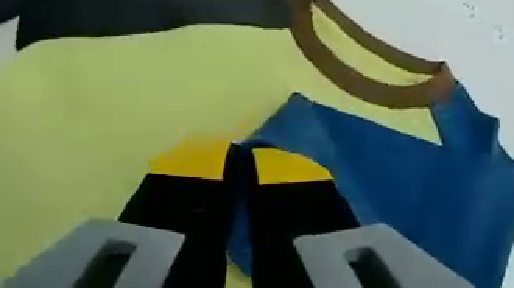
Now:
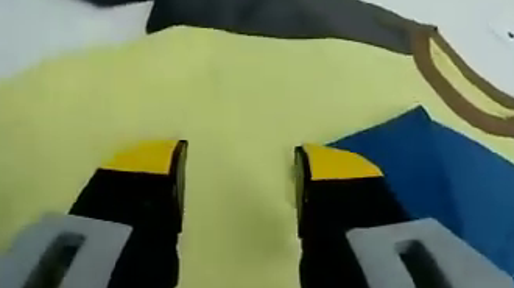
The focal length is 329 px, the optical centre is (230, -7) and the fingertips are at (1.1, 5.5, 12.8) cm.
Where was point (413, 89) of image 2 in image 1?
[291, 69]
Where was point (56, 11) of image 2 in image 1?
out of view
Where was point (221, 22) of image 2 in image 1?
[85, 27]
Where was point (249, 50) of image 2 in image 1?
[109, 53]
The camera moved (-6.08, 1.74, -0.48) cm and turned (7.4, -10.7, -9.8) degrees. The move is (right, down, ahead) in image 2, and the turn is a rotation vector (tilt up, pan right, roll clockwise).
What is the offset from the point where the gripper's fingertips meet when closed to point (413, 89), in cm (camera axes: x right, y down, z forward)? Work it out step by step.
In image 1: (291, 69)
Lens distortion: too large to triangulate
Estimated depth ≈ 19.3 cm
Right of the camera ≈ 12.5 cm
Down from the camera ≈ 6.6 cm
From the fingertips = (right, down, depth) − fingertips = (12.5, 6.6, 19.3) − (1.1, 5.5, 12.8) = (11.4, 1.1, 6.5) cm
Between the fingers? no
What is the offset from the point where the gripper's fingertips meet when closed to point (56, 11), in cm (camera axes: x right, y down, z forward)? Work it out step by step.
In image 1: out of view, so can't triangulate
Estimated depth ≈ 21.6 cm
Right of the camera ≈ -12.7 cm
Down from the camera ≈ 1.3 cm
From the fingertips = (right, down, depth) − fingertips = (-12.7, 1.3, 21.6) − (1.1, 5.5, 12.8) = (-13.8, -4.2, 8.8) cm
Between the fingers? no
